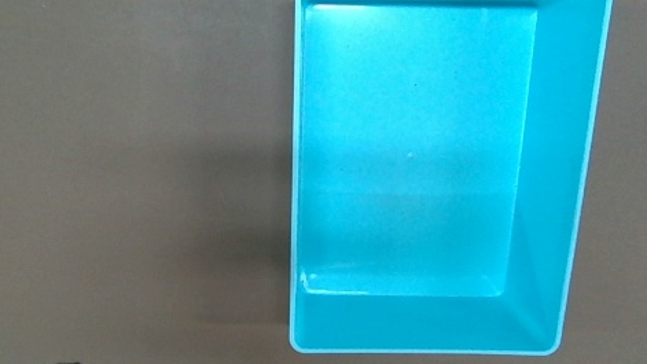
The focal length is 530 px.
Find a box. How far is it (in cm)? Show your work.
Pixel: (558, 160)
Edges: (293, 160), (587, 165)
Size in pixels = √((587 − 293)² + (165 − 160)²) = 294 px
Real size ≈ 25.8 cm
Distance = focal length × real size / size in pixels = 530 × 25.8 / 294 = 46.5 cm
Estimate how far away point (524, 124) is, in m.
0.52
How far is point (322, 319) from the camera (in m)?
0.51
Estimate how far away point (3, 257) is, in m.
0.56
